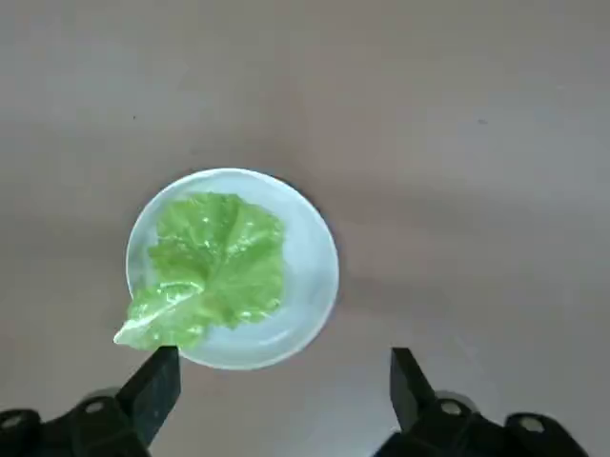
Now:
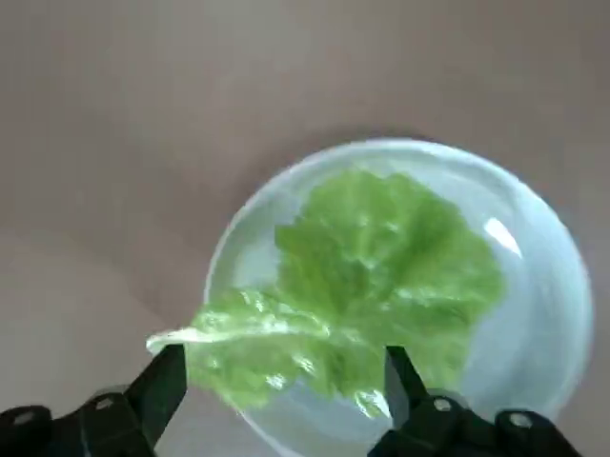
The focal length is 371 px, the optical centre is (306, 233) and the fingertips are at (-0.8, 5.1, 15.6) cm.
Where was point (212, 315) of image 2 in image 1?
[137, 307]
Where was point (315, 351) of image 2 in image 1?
[208, 303]
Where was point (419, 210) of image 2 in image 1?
[214, 205]
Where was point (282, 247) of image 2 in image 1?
[152, 256]
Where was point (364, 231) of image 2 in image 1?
[190, 229]
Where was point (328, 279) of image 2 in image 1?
[186, 261]
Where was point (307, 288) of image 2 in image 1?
[172, 271]
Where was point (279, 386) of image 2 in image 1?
[199, 332]
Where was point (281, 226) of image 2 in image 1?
[149, 247]
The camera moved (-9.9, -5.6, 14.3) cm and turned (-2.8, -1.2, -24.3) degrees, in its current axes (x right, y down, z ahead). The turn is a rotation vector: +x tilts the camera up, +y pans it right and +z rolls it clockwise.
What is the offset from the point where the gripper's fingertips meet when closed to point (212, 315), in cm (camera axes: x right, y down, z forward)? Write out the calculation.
In image 1: (137, 307)
Lens distortion: small
Without the rotation = (137, 307) rotated by (2.8, 1.2, 24.3) degrees = (135, 215)
Shift in y = 215 - 315 = -100 px
Pixels from centre = 215 - 233 = -18 px
Depth = (focal length * move down - pixels from centre * move ahead) / shift = (371 * (-5.6) - (-18) * 14.3) / (-100) = (-2077.6 - (-257.4)) / (-100) = -1820.2 / (-100) = 18.2 cm
Right of the camera = (x - centre x) * depth / focal length = (212 - 306) * 18.2 / 371 = -4.6 cm
Down from the camera = (y - centre y) * depth / focal length = (315 - 233) * 18.2 / 371 = 4.0 cm
From the fingertips = (right, down, depth) - fingertips = (-4.6, 4.0, 18.2) - (-0.8, 5.1, 15.6) = (-3.8, -1.1, 2.6) cm
Would closing now pinch that exact spot? no
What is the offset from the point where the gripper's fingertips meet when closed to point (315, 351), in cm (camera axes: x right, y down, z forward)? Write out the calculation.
In image 1: (208, 303)
Lens distortion: small
Without the rotation = (208, 303) rotated by (2.8, 1.2, 24.3) degrees = (200, 240)
Shift in x = 200 - 315 = -115 px
Pixels from centre = 200 - 306 = -106 px
Depth = (focal length * move right - pixels from centre * move ahead) / shift = (371 * (-9.9) - (-106) * 14.3) / (-115) = (-3672.9 - (-1515.8)) / (-115) = -2157.1 / (-115) = 18.8 cm
Right of the camera = (x - centre x) * depth / focal length = (315 - 306) * 18.8 / 371 = 0.5 cm
Down from the camera = (y - centre y) * depth / focal length = (351 - 233) * 18.8 / 371 = 6.0 cm
From the fingertips = (right, down, depth) - fingertips = (0.5, 6.0, 18.8) - (-0.8, 5.1, 15.6) = (1.3, 0.9, 3.2) cm
Would closing now pinch that exact spot? no
